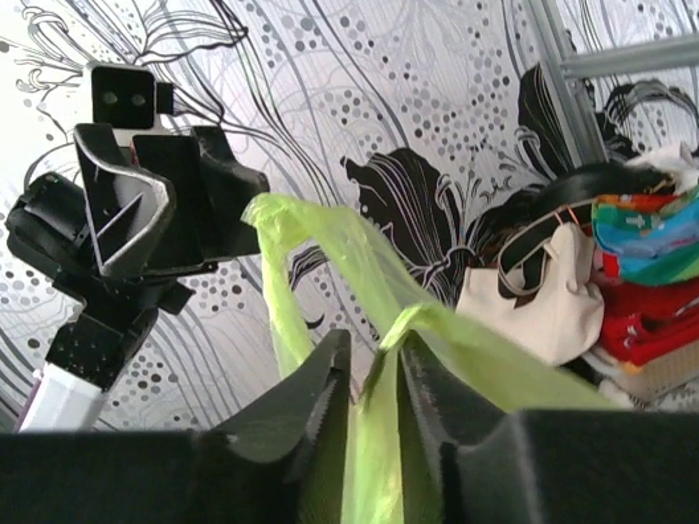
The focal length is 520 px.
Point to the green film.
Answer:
(383, 478)

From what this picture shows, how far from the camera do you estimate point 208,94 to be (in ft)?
2.527

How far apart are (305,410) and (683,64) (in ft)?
2.638

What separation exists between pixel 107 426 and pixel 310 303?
15.38 inches

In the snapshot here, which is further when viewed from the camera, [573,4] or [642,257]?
[573,4]

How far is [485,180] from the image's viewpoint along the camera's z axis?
3.071ft

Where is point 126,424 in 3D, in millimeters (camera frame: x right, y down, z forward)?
(-372, 271, 864)

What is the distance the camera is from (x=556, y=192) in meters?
0.837

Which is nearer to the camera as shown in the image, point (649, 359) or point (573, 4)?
point (649, 359)

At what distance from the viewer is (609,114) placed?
866 millimetres

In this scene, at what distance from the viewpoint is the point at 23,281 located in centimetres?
76.3

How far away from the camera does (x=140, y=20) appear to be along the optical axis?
72.2 centimetres

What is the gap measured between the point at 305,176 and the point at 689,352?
61.1 centimetres

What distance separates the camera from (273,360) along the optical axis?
91.2cm

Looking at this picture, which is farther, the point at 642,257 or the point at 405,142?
the point at 405,142

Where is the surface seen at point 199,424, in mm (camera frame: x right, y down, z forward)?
(-263, 284, 904)

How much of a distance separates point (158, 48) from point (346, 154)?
313mm

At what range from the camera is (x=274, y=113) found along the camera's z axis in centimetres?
80.3
